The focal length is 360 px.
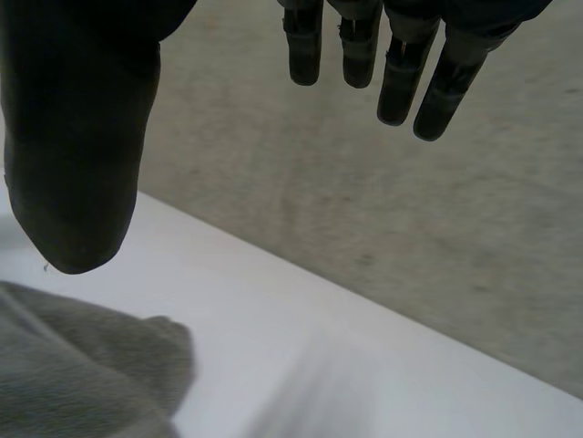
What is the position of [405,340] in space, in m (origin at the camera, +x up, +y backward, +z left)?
(-0.206, -0.592, -0.194)

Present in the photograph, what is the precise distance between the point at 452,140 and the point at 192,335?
504mm

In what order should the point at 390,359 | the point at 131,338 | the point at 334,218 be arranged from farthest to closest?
the point at 334,218 > the point at 390,359 > the point at 131,338

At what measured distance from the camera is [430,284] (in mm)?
650

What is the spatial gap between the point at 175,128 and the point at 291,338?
54.5cm

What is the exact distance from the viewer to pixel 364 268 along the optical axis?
693mm

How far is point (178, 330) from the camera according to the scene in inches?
16.01

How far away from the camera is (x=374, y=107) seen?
0.638 m

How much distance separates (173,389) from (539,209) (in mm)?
585

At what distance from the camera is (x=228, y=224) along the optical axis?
2.606 feet

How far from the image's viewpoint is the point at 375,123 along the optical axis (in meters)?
0.642

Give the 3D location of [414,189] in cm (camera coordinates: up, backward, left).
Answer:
(4.7, -63.5, -22.4)

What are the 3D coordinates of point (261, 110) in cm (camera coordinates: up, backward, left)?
(21.1, -72.1, 5.3)

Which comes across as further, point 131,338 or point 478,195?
point 478,195

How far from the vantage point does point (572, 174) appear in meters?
0.543

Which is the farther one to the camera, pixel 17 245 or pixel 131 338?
pixel 17 245

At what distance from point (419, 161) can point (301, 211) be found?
241 mm

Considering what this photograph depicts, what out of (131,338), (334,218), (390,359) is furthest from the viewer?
(334,218)

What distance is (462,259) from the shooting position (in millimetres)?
623

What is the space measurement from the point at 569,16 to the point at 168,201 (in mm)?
807

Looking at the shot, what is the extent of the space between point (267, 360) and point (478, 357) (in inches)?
15.69

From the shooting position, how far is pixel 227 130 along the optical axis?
2.486ft
